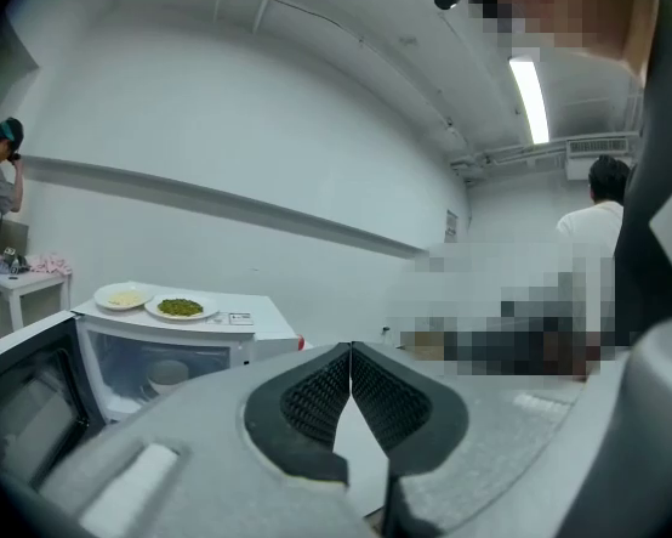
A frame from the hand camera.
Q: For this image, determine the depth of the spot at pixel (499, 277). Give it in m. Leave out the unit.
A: 2.394
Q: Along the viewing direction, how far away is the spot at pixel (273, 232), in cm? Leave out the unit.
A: 141.0
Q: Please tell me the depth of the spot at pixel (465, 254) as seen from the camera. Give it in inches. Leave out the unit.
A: 115.9
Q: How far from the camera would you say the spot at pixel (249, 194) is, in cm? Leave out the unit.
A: 115.3
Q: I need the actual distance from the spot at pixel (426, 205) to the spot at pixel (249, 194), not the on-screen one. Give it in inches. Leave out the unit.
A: 82.1
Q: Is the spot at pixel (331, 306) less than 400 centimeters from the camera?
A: yep
